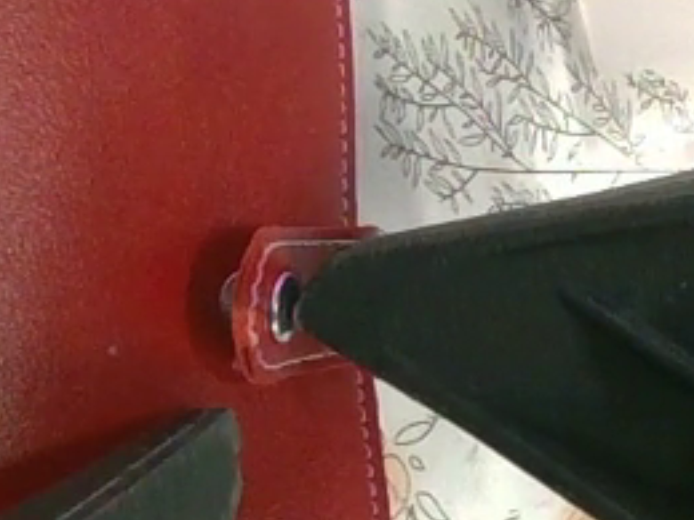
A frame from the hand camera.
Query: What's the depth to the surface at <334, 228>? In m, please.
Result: roughly 0.173 meters
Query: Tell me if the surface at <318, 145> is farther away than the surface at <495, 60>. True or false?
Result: false
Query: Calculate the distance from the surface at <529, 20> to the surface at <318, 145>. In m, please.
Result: roughly 0.102 meters
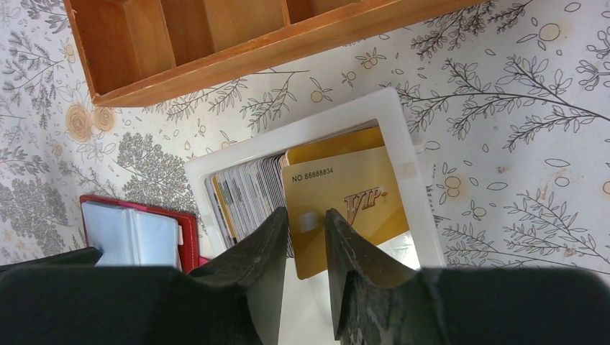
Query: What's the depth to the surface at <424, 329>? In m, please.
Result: roughly 0.033 meters
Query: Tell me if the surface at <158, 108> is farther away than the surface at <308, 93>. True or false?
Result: true
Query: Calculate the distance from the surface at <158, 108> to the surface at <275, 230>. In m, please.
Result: roughly 0.219 meters
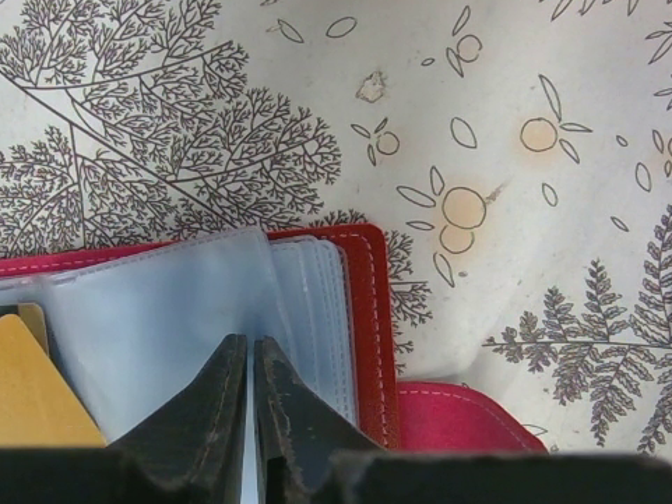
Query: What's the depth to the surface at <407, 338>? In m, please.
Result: roughly 0.157 meters
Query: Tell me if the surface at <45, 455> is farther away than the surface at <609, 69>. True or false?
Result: false
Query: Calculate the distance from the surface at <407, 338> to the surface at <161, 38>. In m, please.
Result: roughly 0.097 meters
